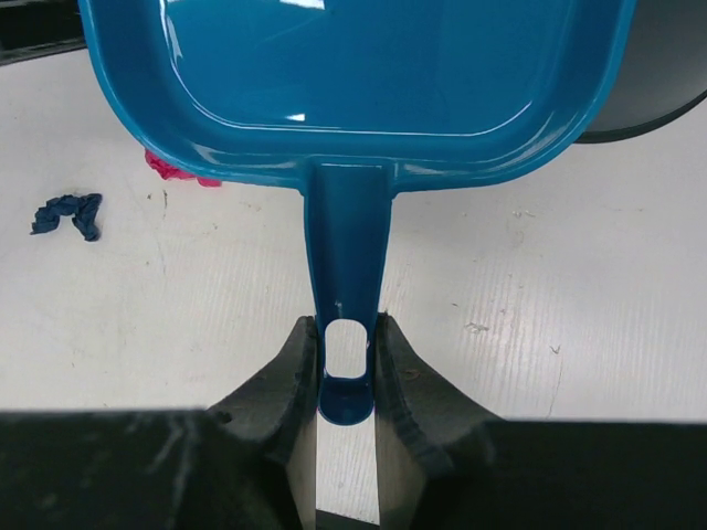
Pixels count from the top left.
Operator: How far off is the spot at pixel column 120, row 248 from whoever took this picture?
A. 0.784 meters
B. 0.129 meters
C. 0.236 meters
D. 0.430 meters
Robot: D. 0.430 meters
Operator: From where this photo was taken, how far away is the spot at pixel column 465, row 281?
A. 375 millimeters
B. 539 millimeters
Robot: A. 375 millimeters
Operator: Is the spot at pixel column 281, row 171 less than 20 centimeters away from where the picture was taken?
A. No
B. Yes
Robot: B. Yes
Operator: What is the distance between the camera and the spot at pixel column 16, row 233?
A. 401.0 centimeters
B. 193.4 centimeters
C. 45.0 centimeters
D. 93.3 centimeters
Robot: C. 45.0 centimeters
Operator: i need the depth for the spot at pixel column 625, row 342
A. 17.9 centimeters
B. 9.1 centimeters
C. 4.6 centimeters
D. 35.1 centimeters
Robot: D. 35.1 centimeters
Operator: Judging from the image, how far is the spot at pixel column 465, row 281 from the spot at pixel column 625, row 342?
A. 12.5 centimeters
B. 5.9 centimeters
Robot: A. 12.5 centimeters
